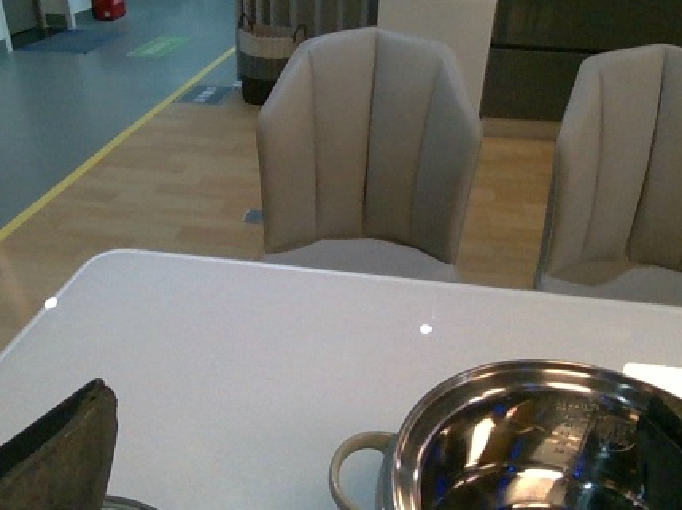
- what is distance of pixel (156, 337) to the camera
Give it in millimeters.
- approximately 713 millimetres
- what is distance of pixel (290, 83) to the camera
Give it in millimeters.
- approximately 1296 millimetres
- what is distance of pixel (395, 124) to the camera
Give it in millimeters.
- approximately 1363 millimetres
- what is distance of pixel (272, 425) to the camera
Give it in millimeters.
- approximately 599 millimetres
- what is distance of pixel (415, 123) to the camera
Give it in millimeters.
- approximately 1343 millimetres
